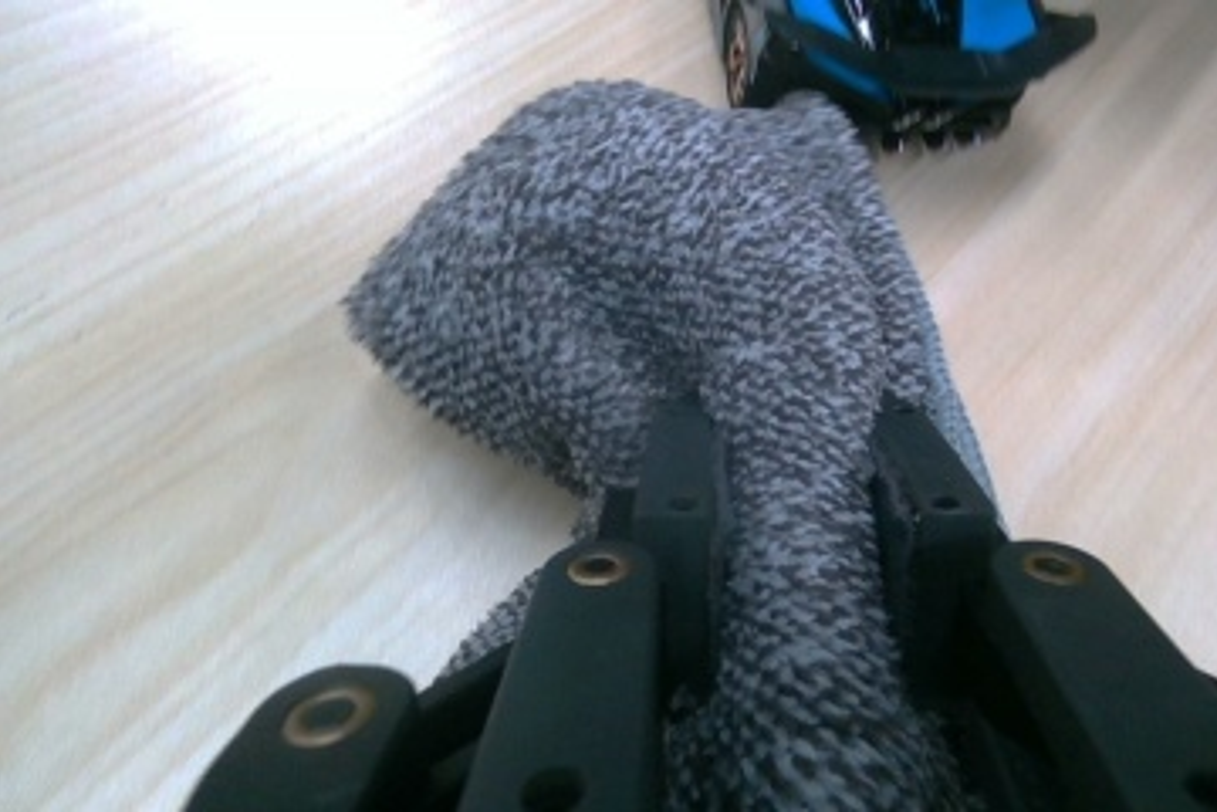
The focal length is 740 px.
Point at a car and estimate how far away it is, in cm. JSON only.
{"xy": [931, 65], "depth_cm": 13.7}
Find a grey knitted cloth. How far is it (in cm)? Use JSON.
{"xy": [650, 255], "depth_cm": 8.8}
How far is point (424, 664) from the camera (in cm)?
11.2
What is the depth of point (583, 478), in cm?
9.5
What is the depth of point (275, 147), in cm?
14.8
